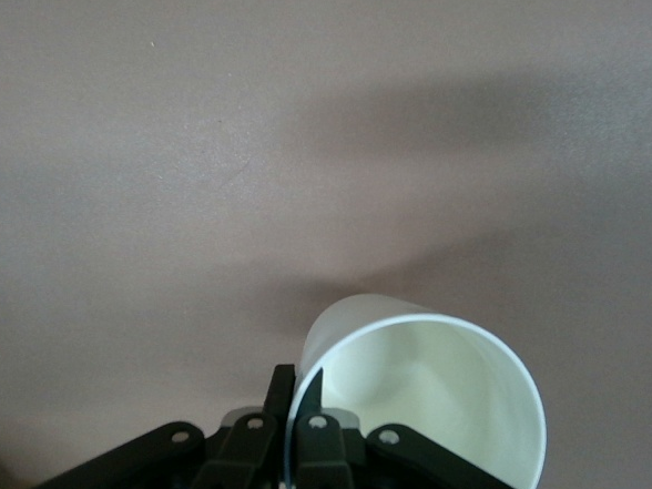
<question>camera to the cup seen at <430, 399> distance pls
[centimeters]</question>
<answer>Roughly 19.8 cm</answer>
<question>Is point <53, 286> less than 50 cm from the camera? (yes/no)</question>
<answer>Yes</answer>
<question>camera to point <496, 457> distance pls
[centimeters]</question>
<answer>Roughly 15.4 cm</answer>
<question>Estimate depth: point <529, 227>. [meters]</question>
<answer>Roughly 0.211 m</answer>
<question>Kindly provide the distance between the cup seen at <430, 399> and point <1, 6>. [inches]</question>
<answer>Roughly 10.9 in</answer>
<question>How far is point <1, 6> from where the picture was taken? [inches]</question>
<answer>Roughly 8.0 in</answer>
